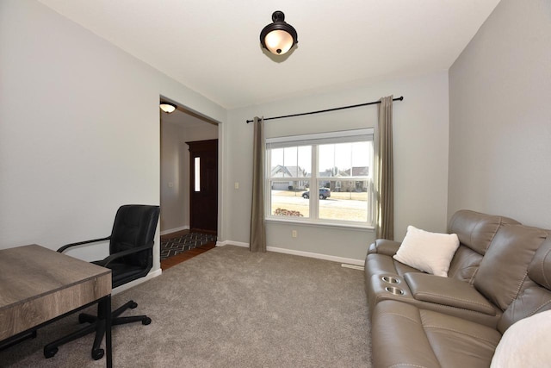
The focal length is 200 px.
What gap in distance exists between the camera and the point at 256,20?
1.90 m

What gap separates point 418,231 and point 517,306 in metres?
1.04

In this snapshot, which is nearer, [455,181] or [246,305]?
[246,305]

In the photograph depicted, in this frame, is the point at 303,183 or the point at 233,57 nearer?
the point at 233,57

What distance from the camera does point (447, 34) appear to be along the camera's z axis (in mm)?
2049

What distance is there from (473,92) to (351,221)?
6.82ft

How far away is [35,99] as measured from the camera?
1724 millimetres

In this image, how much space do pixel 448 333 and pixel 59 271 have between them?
2.17 meters

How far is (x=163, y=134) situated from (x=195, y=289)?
3.84 m

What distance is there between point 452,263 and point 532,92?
4.57 ft

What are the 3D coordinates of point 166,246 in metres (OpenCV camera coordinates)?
(-2.14, 1.22, 4.01)

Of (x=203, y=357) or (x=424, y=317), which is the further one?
(x=203, y=357)

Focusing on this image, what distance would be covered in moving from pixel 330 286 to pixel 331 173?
170 centimetres

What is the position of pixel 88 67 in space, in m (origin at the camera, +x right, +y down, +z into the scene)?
(-1.88, -1.17, 2.05)

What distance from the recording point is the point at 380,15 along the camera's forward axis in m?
1.83

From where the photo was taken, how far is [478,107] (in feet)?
6.60

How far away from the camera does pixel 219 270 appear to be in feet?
9.45

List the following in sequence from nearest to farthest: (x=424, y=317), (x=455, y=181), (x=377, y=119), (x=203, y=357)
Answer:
1. (x=424, y=317)
2. (x=203, y=357)
3. (x=455, y=181)
4. (x=377, y=119)

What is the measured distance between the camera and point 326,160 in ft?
11.2

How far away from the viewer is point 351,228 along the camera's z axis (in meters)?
3.14

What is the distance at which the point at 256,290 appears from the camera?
2344 mm

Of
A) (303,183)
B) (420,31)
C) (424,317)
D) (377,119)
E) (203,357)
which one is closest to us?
(424,317)

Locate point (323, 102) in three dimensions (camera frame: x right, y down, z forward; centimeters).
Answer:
(78, -133, 334)
